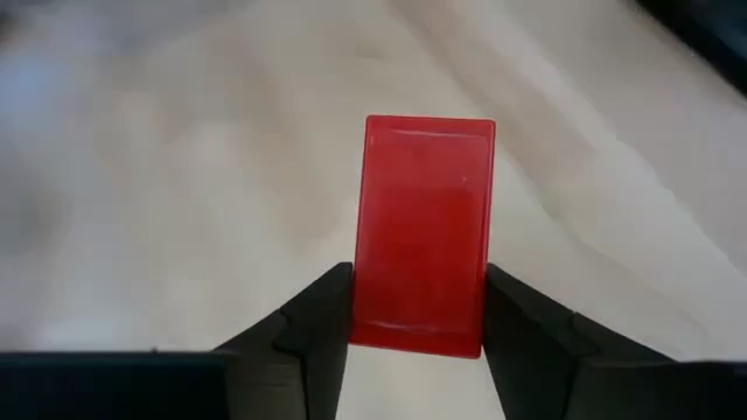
1. Is the width of the plain red block seen at (423, 233) above 2 cm?
Yes
